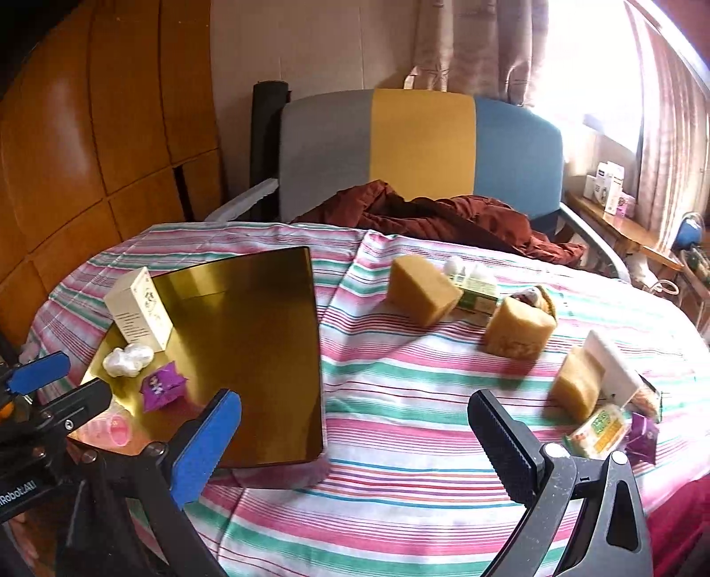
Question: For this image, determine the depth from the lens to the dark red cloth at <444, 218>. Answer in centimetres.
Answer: 55.5 centimetres

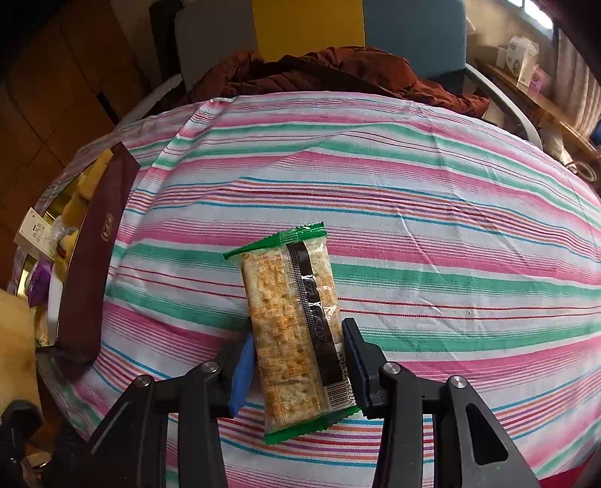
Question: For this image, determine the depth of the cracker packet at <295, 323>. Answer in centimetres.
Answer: 10.4 centimetres

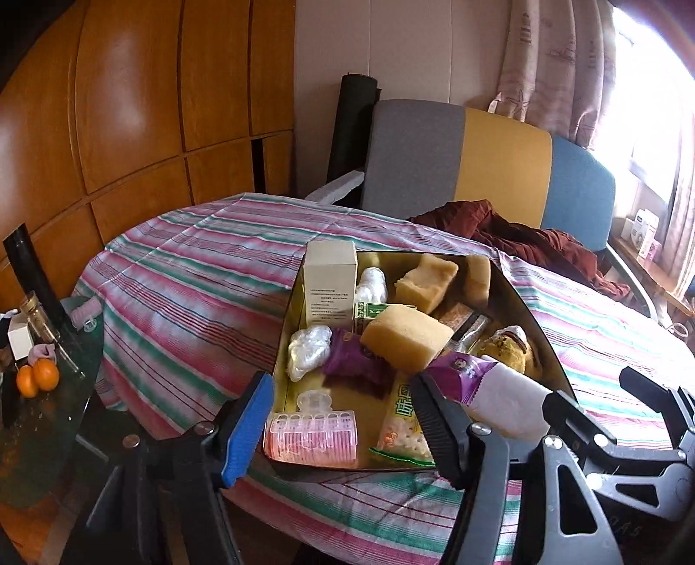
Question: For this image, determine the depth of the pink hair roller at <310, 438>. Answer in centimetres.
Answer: 17.4 centimetres

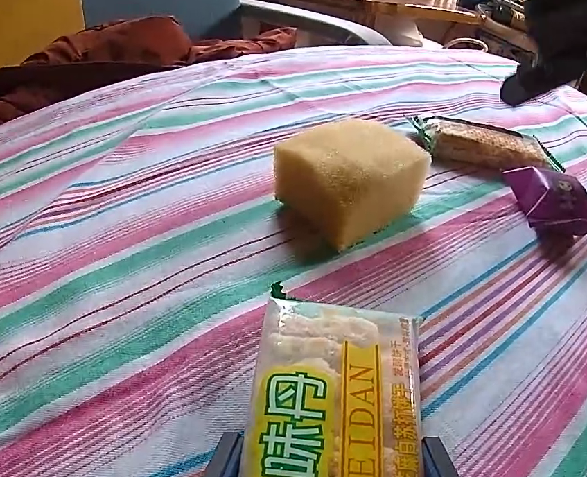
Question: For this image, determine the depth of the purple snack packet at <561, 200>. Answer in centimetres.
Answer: 20.4 centimetres

